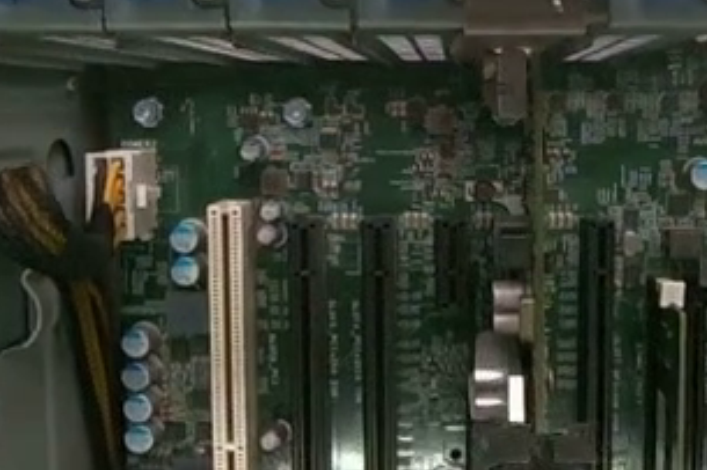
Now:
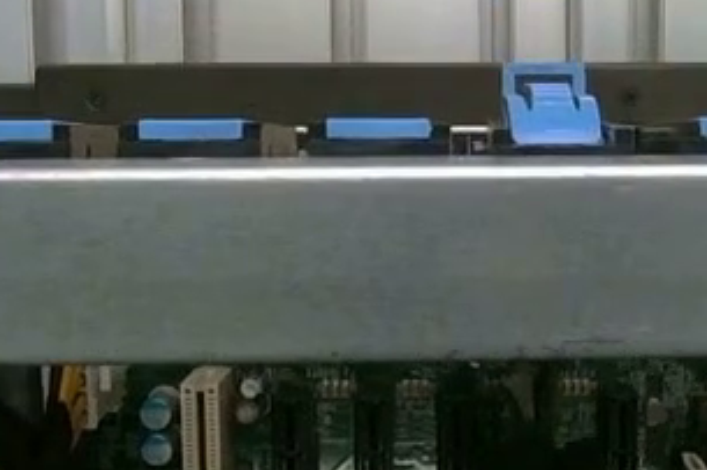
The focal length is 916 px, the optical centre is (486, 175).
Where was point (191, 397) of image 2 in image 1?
[217, 218]
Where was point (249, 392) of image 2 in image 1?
[267, 216]
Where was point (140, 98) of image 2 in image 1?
out of view
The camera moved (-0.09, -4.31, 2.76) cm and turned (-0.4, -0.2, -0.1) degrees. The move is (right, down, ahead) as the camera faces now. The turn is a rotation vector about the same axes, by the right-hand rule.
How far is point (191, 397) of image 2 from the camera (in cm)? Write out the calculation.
Same point in image 1: (217, 218)
Lens distortion: small
Corrected for the turn = (217, 218) rotated by (0.4, 0.2, 0.1) degrees = (220, 211)
Parallax in y = 211 − 397 = -186 px
Pixels from centre = 211 − 175 = 36 px
Depth = (focal length × move down − pixels from centre × move ahead) / parallax = (916 × (-4.31) − 36 × 2.76) / (-186) = (-3947.96 − 99.36) / (-186) = -4047.32 / (-186) = 21.8 cm
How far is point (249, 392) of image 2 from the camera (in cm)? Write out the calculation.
Same point in image 1: (267, 216)
Lens distortion: small
Corrected for the turn = (267, 216) rotated by (0.4, 0.2, 0.1) degrees = (270, 209)
Parallax in y = 209 − 392 = -183 px
Pixels from centre = 209 − 175 = 34 px
Depth = (focal length × move down − pixels from centre × move ahead) / parallax = (916 × (-4.31) − 34 × 2.76) / (-183) = (-3947.96 − 93.84) / (-183) = -4041.8 / (-183) = 22.1 cm
